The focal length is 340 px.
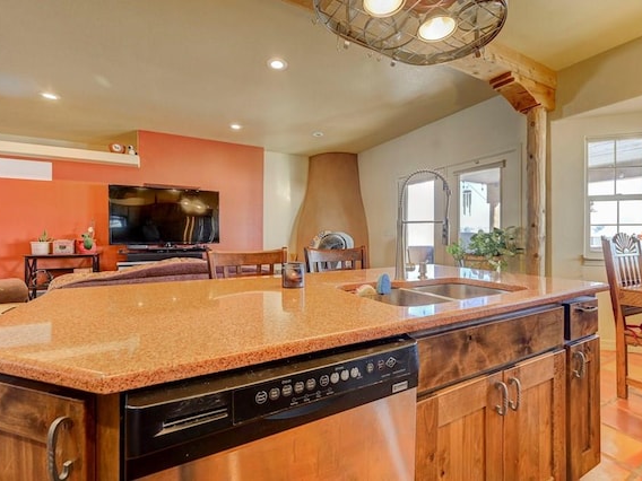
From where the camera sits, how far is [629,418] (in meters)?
2.02

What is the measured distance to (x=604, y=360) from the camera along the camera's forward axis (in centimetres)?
291

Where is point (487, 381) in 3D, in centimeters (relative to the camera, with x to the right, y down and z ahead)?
(54, 45, 107)

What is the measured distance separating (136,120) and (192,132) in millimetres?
782

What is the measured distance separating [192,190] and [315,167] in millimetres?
2369

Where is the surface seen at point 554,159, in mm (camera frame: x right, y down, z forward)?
(2274, -789, 3234)

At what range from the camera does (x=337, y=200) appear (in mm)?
6234

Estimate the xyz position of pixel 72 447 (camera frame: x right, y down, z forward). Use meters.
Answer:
(-0.44, 0.37, 0.60)

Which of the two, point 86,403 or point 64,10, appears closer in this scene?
point 86,403

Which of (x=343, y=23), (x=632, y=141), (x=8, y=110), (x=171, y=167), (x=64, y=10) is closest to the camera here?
(x=343, y=23)

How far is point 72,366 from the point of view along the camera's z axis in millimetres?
579

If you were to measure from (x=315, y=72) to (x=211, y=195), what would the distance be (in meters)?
2.78

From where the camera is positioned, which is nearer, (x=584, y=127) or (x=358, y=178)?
(x=584, y=127)

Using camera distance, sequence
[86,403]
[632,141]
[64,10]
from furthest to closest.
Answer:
[632,141]
[64,10]
[86,403]

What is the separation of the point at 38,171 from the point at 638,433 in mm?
6640

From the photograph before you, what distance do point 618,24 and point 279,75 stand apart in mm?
2779

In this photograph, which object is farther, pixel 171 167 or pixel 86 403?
pixel 171 167

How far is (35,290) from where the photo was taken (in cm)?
432

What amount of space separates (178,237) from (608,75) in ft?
17.4

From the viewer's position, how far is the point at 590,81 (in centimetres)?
296

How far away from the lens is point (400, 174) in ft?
17.4

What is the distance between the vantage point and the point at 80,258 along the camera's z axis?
15.7 feet

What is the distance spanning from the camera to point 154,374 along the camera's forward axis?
58 centimetres
